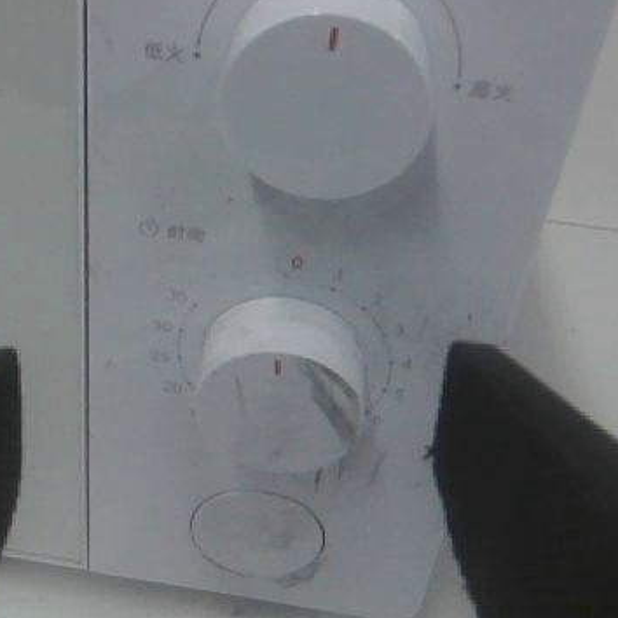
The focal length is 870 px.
Prompt: Not the length, the width: how wide is the timer knob seen at (283, 381)? Measure in m. Format: JSON
Response: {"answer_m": 0.035}

Prompt: Tell me the distance between the timer knob seen at (283, 381) and the microwave seen at (173, 96). Measure in m. Format: JSON
Response: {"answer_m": 0.064}

Prompt: Out of the round button seen at (252, 533) and the timer knob seen at (283, 381), which is closer in? Format: JSON
Response: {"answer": "timer knob"}

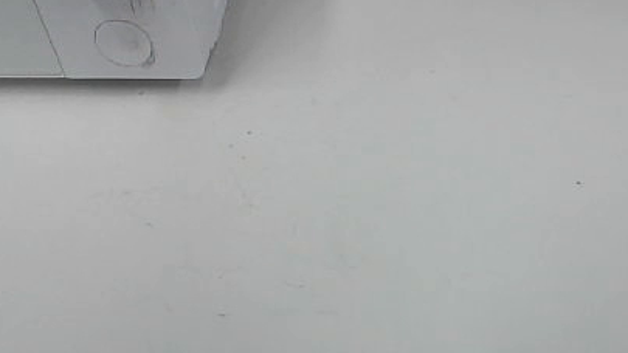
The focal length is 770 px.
Prompt: Not the length, the width: how wide is the round button seen at (123, 41)? Measure in m. Format: JSON
Response: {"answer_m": 0.035}

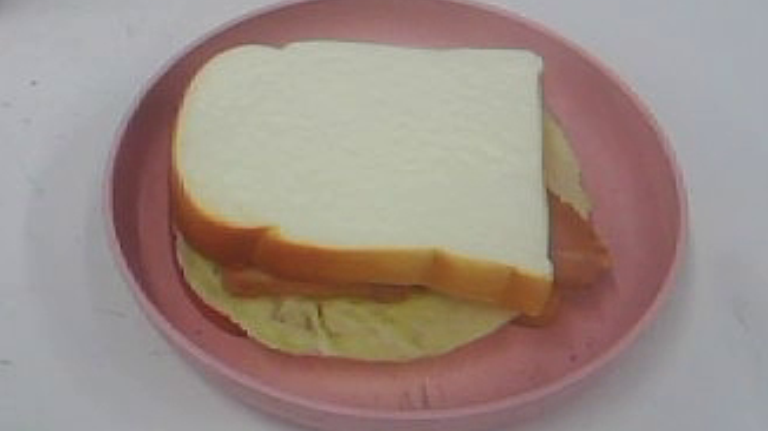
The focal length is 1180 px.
Prompt: Not the length, the width: how wide is the sandwich seen at (380, 201)? Measure in m. Format: JSON
Response: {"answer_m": 0.154}

